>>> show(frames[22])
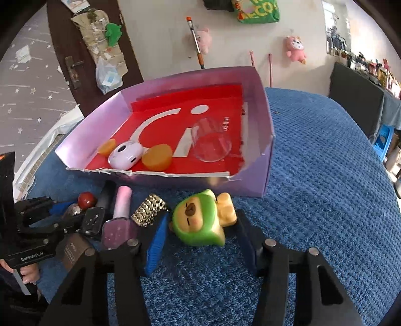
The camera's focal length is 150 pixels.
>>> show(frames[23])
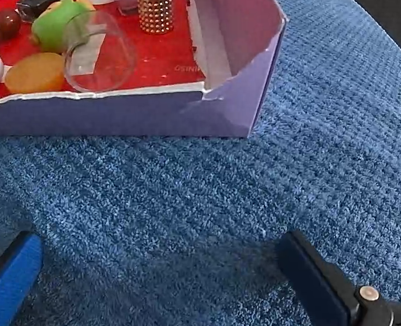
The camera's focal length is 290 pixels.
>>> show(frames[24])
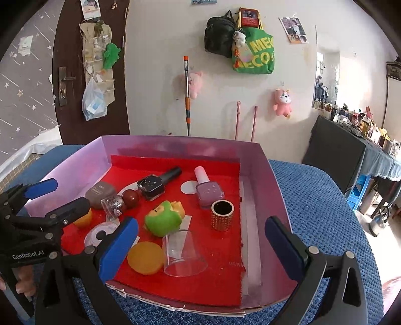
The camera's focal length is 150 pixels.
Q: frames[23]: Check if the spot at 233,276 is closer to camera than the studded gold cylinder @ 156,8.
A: Yes
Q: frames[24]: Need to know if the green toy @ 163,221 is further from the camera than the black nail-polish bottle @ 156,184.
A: No
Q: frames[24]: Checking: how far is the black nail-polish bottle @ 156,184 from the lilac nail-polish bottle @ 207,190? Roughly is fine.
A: 75mm
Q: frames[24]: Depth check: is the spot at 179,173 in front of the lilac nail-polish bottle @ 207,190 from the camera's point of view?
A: No
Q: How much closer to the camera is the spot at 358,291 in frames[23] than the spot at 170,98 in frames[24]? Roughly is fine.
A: 1151mm
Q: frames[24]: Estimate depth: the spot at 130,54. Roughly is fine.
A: 985mm
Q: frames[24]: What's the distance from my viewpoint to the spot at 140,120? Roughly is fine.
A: 1377mm
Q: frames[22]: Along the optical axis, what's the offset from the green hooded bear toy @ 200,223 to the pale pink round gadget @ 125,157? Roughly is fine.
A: 83mm
